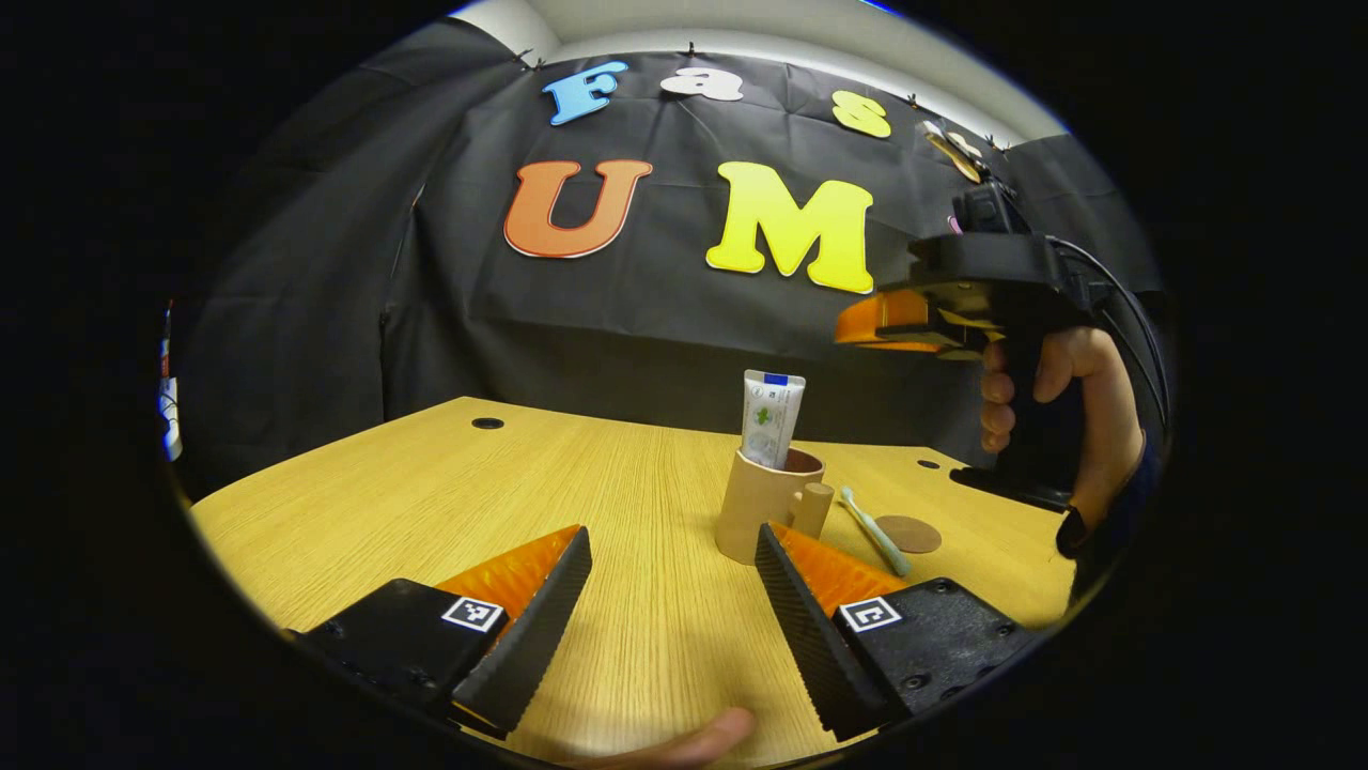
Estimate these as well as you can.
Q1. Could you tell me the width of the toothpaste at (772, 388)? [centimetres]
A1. I'd estimate 3.8 cm.

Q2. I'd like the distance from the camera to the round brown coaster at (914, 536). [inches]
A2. Approximately 11.0 in.

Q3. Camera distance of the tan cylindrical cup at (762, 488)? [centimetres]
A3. Roughly 23.4 cm from the viewpoint.

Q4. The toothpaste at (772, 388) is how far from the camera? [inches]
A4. Its depth is about 9.3 in.

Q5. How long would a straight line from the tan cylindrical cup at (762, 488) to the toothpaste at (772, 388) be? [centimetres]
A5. Around 8.2 cm, point to point.

